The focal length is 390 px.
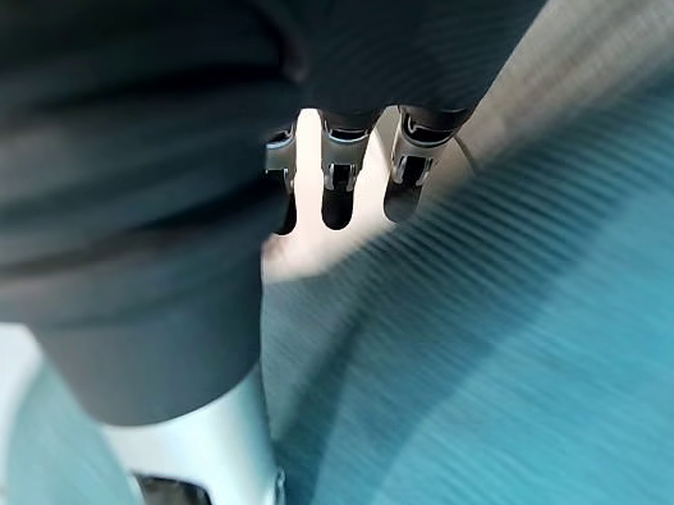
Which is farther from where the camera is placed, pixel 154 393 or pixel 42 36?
pixel 154 393

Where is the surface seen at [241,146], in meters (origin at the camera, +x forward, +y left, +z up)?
(0.060, 0.015, 0.017)

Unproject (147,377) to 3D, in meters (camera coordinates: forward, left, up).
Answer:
(0.066, 0.033, -0.022)

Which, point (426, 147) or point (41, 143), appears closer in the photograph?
point (41, 143)

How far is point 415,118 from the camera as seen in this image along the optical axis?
0.385ft

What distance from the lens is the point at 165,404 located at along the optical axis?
0.229ft

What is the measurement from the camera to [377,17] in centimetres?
6.8

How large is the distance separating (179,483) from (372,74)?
9.3 cm

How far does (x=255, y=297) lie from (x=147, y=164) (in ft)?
0.107

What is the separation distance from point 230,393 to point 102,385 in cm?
2.3

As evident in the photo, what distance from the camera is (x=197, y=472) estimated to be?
0.078 metres

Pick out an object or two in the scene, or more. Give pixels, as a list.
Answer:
- blue cushion (526, 354)

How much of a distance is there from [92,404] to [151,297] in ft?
0.096

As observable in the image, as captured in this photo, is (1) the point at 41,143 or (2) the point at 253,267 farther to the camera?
(2) the point at 253,267

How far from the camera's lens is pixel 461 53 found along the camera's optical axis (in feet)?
0.252

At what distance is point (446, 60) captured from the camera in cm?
7.8

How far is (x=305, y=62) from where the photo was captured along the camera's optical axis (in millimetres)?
68

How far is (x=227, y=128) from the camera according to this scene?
5.6cm
